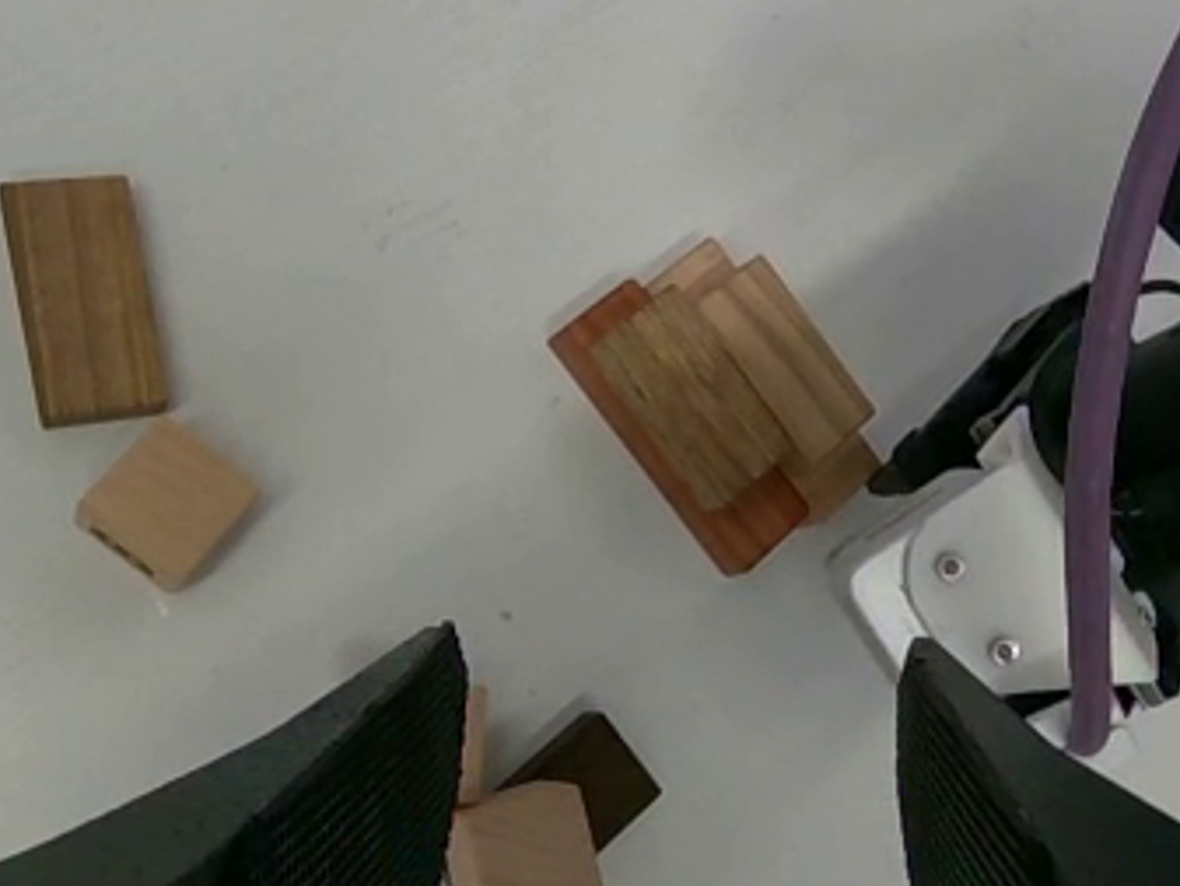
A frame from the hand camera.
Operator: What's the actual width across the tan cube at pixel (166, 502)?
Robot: 30 mm
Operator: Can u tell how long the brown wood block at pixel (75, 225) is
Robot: 60 mm
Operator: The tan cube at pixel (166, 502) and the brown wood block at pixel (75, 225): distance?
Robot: 75 mm
